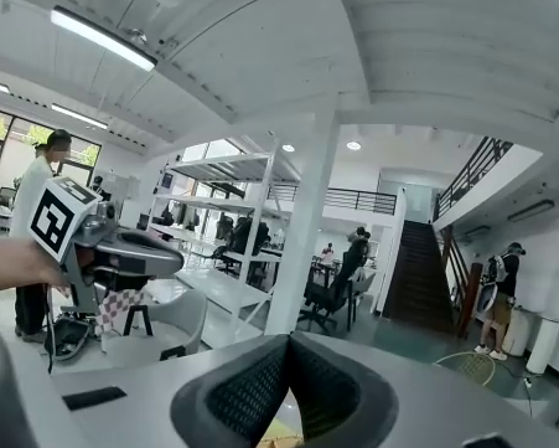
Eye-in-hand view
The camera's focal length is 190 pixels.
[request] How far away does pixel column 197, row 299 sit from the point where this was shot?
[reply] 1.02 meters
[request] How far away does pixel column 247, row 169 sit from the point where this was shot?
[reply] 1.95 meters
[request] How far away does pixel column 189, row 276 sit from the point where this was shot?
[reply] 1.87 meters
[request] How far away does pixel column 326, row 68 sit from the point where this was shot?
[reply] 1.55 meters
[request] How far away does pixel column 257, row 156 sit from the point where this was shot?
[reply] 1.55 meters
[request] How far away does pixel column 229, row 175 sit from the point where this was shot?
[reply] 2.35 meters
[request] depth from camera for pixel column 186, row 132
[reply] 3.49 meters
